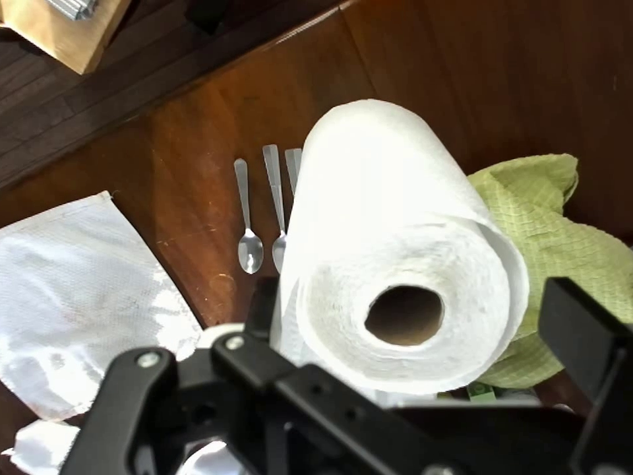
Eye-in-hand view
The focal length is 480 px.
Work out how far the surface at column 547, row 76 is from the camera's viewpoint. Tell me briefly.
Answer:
The camera is separated from the surface at column 547, row 76 by 19.1 in.
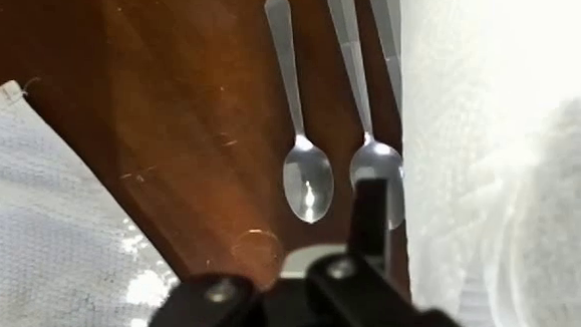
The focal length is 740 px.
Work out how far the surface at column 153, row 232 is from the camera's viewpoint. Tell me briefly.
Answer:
The camera is separated from the surface at column 153, row 232 by 18.5 in.
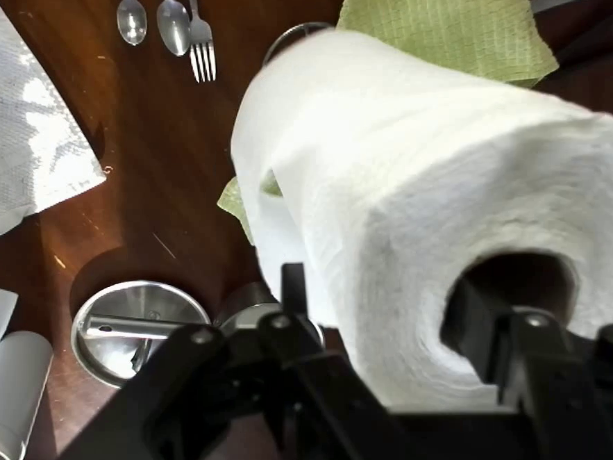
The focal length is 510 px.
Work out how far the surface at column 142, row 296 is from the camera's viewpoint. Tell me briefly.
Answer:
The camera is separated from the surface at column 142, row 296 by 26.2 in.
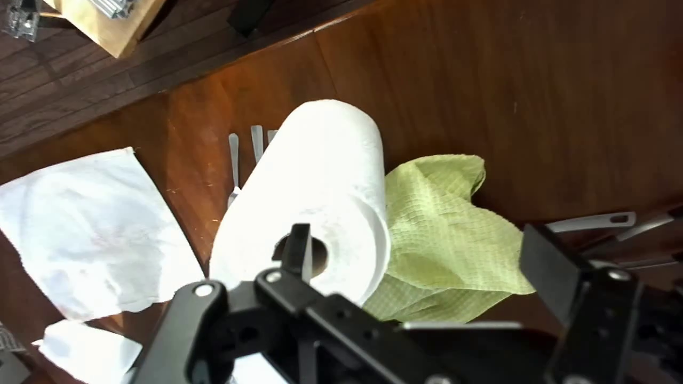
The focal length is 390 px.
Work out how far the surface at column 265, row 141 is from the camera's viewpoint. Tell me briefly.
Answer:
The camera is separated from the surface at column 265, row 141 by 22.1 in.
